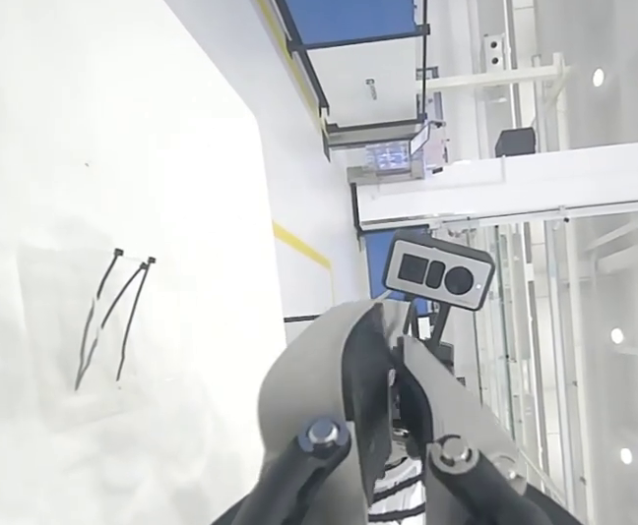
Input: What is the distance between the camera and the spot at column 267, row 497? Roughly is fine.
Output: about 8 centimetres
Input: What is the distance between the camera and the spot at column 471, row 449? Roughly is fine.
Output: about 8 centimetres
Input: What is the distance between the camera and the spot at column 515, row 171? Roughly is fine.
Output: about 346 centimetres
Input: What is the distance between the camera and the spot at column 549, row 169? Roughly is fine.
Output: about 335 centimetres
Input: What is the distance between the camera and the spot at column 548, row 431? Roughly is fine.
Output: about 500 centimetres
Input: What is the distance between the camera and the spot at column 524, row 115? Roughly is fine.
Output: about 511 centimetres
